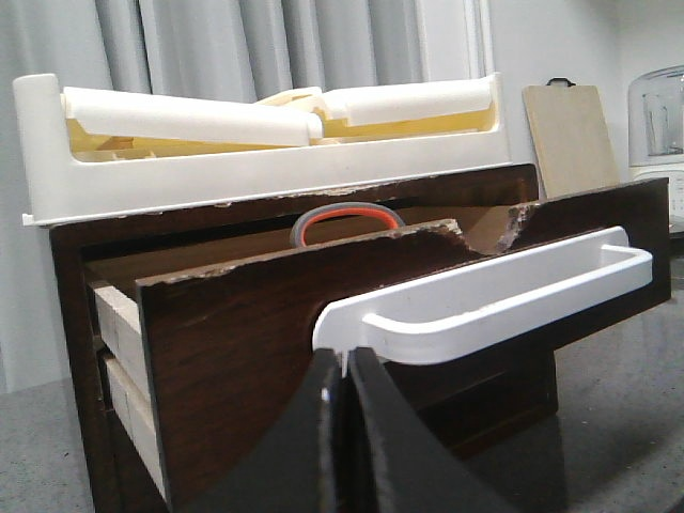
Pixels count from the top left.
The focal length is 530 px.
- point-to-point distance the pulled-out drawer located at 257,341–the wooden board located at 571,137: 1.27 meters.
- the spot at 663,75 depth (from camera): 1.20 meters.
- real distance the spot at 457,113 to the spot at 392,429: 0.34 meters.
- the wooden board located at 571,137 depth value: 1.28 meters.
